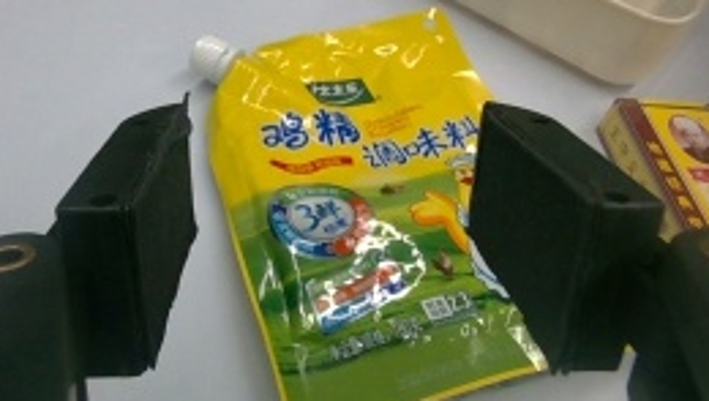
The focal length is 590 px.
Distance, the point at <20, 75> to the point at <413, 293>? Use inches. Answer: Estimated: 8.7 inches.
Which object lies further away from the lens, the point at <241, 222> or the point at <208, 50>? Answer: My answer is the point at <208, 50>.
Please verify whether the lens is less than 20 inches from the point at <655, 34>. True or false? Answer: true
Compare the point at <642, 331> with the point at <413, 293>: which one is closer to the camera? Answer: The point at <642, 331> is nearer.
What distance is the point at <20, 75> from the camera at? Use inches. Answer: 11.0 inches from the camera.
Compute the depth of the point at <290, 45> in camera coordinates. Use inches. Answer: The point at <290, 45> sits about 12.1 inches away.
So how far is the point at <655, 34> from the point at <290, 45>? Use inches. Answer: About 7.4 inches apart.
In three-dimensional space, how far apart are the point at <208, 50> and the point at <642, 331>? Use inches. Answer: That's roughly 9.6 inches.
